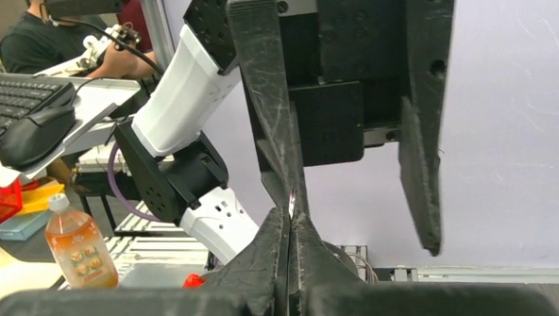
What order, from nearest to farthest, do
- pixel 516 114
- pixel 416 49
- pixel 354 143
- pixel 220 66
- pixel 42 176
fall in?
pixel 416 49
pixel 354 143
pixel 220 66
pixel 516 114
pixel 42 176

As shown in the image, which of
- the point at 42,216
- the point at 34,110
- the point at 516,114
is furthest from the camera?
the point at 42,216

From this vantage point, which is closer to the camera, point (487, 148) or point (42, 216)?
point (487, 148)

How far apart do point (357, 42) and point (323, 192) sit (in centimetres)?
56.6

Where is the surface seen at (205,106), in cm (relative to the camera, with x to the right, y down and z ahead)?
(-6.9, -4.9, 39.2)

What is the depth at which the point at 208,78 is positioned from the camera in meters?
0.355

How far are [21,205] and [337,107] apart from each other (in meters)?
3.027

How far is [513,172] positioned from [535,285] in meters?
0.188

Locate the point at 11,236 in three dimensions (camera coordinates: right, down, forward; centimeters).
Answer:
(-163.1, 48.1, 253.5)

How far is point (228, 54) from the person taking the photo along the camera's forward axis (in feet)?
1.059

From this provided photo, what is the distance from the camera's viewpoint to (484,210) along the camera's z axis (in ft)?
2.266

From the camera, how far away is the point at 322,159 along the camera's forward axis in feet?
0.747

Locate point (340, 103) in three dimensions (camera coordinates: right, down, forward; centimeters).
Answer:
(3.1, -2.8, 20.9)

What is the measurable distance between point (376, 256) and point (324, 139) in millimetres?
616

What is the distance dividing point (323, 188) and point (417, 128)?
57.0cm

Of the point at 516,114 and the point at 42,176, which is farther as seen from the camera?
the point at 42,176

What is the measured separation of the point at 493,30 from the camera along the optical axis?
1.859 feet

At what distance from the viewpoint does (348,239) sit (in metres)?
0.778

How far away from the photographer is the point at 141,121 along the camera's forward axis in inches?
17.63

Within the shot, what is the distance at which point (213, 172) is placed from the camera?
0.492 m

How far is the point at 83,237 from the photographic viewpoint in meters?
0.702

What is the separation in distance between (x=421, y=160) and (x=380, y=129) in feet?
0.181

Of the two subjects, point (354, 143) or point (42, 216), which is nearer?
point (354, 143)
